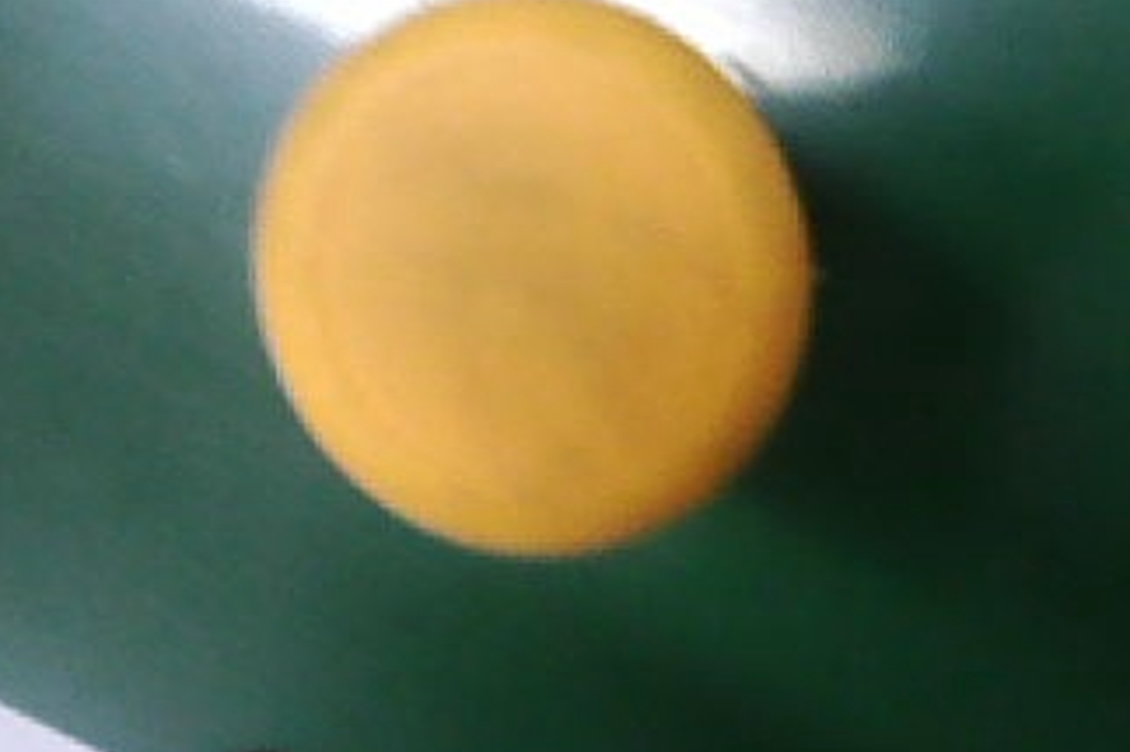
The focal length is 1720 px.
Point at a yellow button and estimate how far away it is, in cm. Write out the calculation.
Position in the image: (537, 253)
Edges: (409, 23), (660, 524)
Size in pixels = √((660 - 409)² + (524 - 23)²) = 560 px
Actual size ≈ 3.9 cm
Distance from the camera = focal length × actual size / size in pixels = 1720 × 3.9 / 560 = 12.0 cm
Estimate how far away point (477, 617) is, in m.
0.197
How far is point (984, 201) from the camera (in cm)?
19.0
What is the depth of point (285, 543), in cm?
19.5
